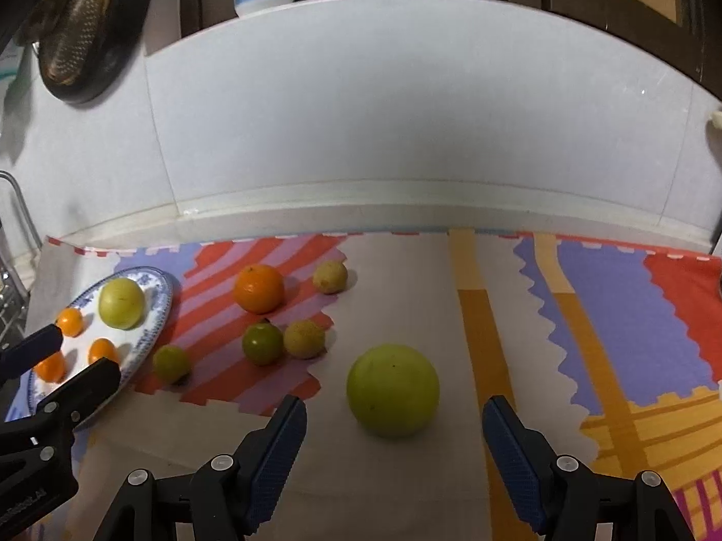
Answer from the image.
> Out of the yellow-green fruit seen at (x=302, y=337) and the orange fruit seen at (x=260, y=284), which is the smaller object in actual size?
yellow-green fruit
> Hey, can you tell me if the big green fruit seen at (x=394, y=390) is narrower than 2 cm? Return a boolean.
False
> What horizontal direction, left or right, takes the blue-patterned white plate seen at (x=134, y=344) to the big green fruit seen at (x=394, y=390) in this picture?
right
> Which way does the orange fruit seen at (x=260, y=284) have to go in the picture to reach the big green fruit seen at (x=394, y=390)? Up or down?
down
